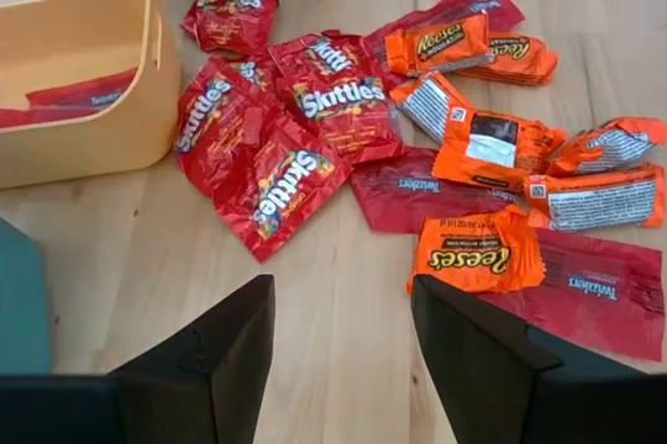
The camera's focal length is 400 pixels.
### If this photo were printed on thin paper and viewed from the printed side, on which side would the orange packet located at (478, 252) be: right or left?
right

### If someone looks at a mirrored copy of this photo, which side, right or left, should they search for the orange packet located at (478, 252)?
left

